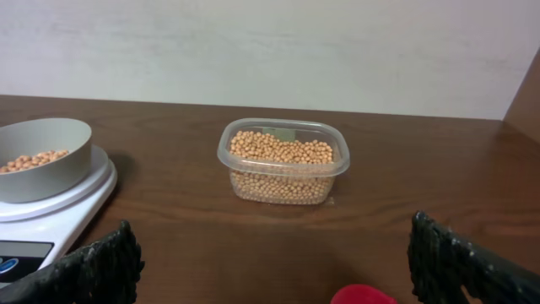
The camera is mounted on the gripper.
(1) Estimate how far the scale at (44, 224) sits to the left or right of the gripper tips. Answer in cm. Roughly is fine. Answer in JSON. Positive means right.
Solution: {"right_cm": -23}
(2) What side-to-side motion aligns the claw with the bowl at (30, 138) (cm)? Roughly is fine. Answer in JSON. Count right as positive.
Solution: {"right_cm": -29}
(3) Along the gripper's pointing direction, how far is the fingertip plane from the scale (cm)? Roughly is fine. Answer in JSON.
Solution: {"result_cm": 15}
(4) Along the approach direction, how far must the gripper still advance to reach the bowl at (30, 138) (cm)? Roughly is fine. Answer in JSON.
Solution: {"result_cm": 23}
